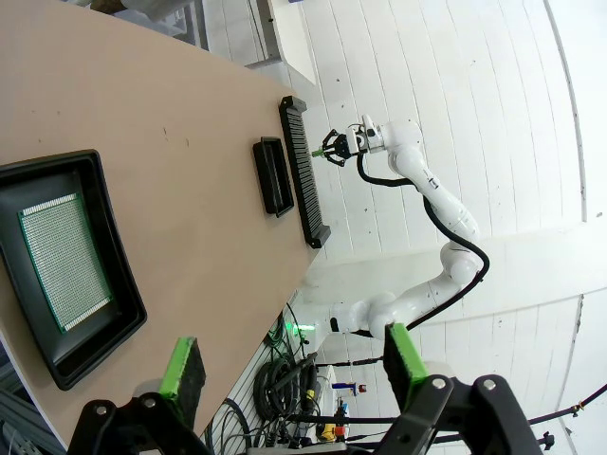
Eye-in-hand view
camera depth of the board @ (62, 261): 26.9 cm
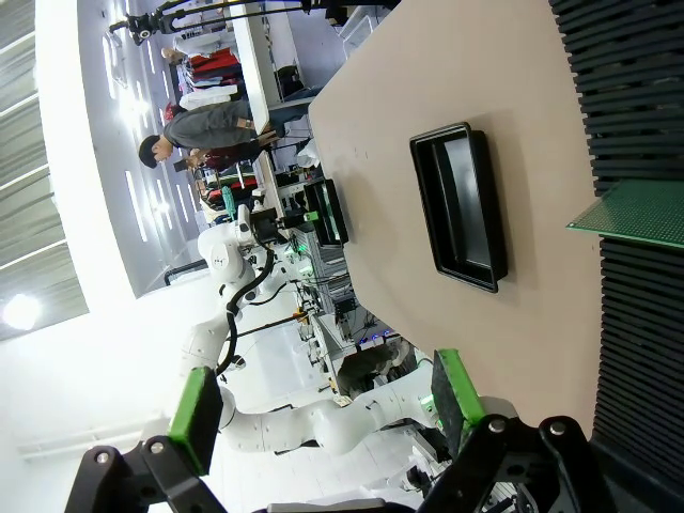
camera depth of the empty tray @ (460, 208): 47.8 cm
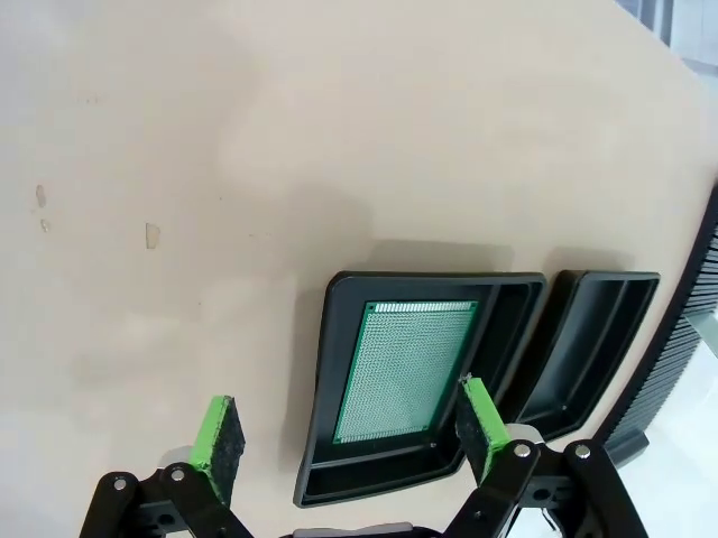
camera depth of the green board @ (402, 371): 25.9 cm
